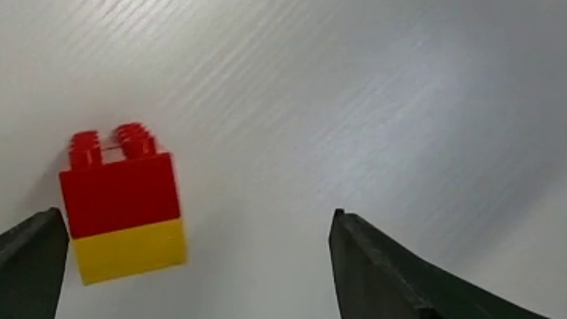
[request] For this image, determine the depth of the yellow brick. (in m) Round it.
[reply] 0.17 metres
[request] Compute the real length of the yellow brick. (in m) Round it.
[reply] 0.03 metres
